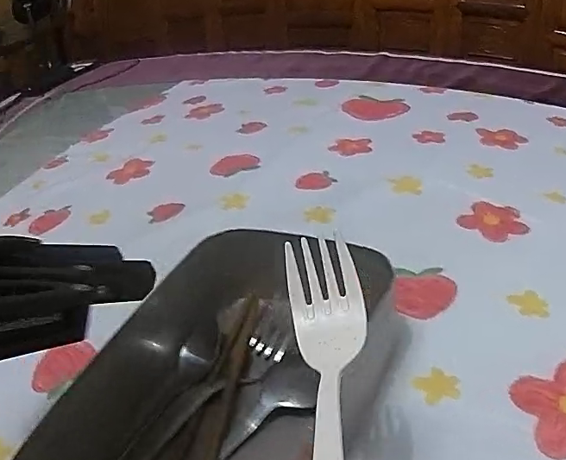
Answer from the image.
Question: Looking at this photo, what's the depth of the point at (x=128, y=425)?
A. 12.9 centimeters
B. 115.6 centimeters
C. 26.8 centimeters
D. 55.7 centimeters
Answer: C

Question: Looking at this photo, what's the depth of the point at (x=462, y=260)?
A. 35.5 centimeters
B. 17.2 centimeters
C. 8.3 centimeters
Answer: A

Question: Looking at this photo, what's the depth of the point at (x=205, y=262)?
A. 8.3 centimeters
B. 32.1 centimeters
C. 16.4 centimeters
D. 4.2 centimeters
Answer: B

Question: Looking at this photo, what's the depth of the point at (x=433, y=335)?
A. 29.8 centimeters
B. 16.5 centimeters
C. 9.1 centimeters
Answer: A

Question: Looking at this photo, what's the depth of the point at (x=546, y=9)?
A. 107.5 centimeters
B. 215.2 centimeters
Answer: A

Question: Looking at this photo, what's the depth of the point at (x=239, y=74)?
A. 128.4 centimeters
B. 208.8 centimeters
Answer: A

